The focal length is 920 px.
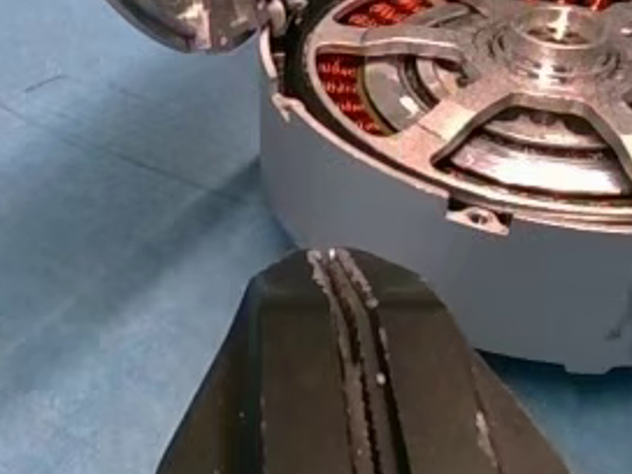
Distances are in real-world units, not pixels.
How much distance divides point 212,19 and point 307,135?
0.023m

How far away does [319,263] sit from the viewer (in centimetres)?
9.6

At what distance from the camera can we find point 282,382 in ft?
0.236

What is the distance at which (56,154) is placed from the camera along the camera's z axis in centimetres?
17.0

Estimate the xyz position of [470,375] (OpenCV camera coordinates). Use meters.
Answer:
(0.012, 0.011, 0.075)

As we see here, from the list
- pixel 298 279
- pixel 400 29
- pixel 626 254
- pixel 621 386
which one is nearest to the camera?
pixel 298 279

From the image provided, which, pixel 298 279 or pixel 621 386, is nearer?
pixel 298 279

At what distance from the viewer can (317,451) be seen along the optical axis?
6.7cm

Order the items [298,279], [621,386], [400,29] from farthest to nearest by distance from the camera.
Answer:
1. [400,29]
2. [621,386]
3. [298,279]

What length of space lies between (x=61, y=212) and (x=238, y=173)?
3.3 centimetres

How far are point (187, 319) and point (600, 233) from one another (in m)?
0.061

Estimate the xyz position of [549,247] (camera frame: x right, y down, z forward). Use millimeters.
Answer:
(29, 1, 115)

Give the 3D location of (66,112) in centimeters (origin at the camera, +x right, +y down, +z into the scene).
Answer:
(-5.1, -2.5, 18.1)

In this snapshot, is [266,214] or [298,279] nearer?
[298,279]

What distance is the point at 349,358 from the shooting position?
76mm

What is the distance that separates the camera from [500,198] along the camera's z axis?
4.78 inches

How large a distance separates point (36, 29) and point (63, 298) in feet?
0.306

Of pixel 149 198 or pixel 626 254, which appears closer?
pixel 626 254

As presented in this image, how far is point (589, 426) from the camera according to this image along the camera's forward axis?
0.130 metres

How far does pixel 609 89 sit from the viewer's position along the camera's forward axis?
14.4 centimetres

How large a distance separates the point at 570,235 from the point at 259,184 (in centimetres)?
6.9

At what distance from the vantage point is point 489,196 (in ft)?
0.400

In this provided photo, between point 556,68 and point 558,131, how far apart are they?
13 millimetres
